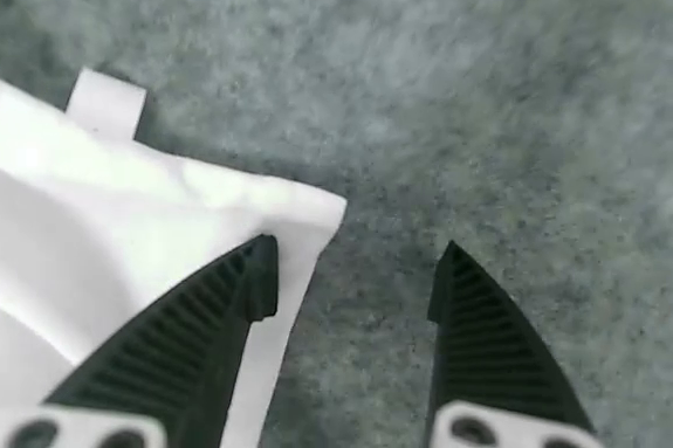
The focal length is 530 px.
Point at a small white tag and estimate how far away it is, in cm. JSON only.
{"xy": [107, 105], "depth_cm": 11.3}
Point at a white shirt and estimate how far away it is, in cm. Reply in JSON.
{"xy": [100, 202], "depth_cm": 11.3}
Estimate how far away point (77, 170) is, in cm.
11.0
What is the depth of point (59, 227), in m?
0.112
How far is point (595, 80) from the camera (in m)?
0.126
